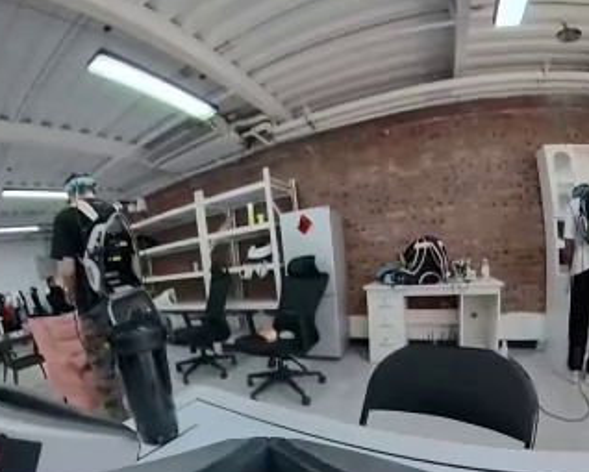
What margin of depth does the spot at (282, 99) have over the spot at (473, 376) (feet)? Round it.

8

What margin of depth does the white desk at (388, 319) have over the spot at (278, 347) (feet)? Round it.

2

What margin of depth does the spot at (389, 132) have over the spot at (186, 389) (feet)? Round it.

3

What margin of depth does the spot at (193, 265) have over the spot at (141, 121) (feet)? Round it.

2

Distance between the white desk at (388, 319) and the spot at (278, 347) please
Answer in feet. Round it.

4

